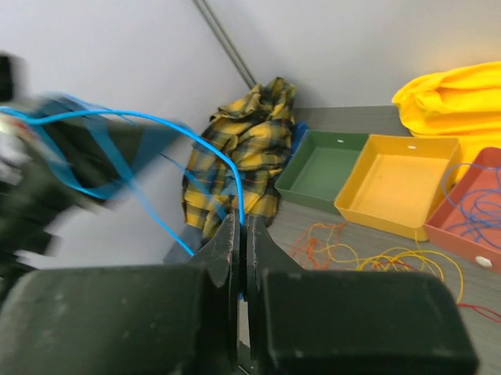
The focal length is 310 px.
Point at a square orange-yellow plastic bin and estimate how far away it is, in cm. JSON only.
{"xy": [390, 193], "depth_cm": 65.4}
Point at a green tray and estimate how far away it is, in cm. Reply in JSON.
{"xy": [311, 180], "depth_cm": 80.6}
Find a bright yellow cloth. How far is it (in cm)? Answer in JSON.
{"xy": [455, 103], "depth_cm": 58.1}
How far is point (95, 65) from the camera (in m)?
0.735
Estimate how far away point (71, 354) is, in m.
0.029
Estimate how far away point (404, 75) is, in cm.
72.8
